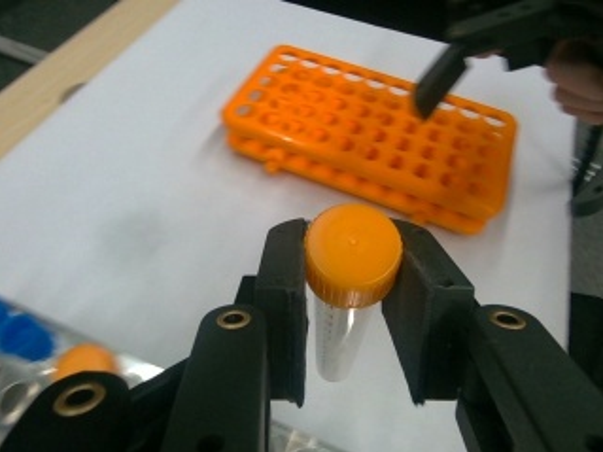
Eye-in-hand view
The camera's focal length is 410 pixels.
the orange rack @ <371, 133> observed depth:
35 cm
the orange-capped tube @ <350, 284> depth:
9 cm
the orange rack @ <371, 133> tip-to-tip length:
25 cm
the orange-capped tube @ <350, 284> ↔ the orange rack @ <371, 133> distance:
28 cm
